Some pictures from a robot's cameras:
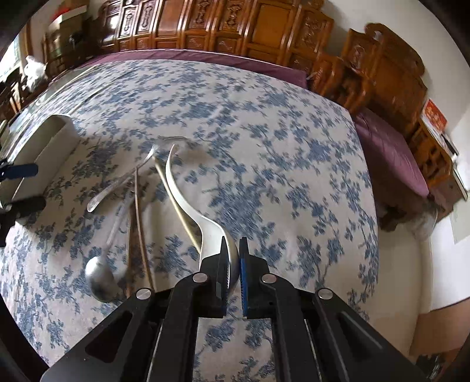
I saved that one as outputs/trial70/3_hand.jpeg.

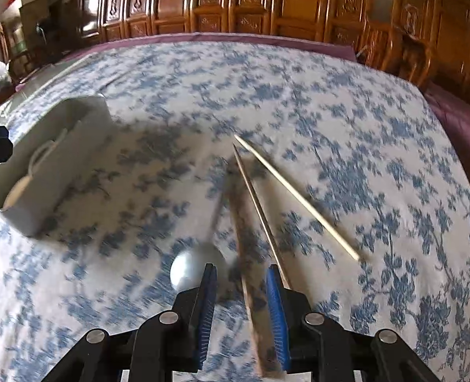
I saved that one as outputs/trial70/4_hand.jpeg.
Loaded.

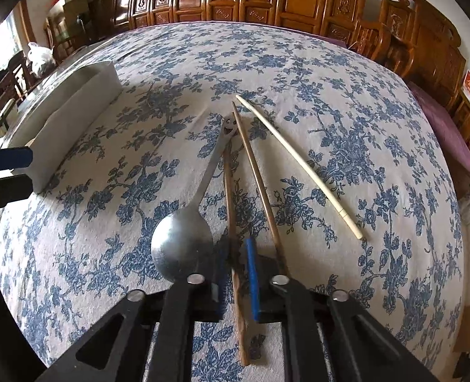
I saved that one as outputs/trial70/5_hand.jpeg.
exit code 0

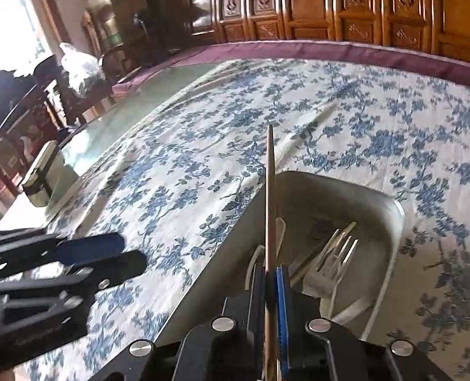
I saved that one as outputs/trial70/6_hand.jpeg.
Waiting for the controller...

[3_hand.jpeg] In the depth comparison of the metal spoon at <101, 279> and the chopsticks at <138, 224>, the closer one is the metal spoon.
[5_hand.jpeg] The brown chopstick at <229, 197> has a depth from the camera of 145 millimetres.
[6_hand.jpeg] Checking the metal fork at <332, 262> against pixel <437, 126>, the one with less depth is the metal fork at <332, 262>.
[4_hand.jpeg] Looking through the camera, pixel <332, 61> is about 501 millimetres away.
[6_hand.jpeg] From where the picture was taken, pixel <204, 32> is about 1454 millimetres away.
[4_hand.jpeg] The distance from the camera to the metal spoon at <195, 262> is 175 millimetres.
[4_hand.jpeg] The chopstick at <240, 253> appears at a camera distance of 196 millimetres.
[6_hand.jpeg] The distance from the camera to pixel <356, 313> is 174 millimetres.
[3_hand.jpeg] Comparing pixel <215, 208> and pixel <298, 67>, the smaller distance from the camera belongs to pixel <215, 208>.
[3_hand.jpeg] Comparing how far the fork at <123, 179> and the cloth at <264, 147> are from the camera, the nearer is the fork.
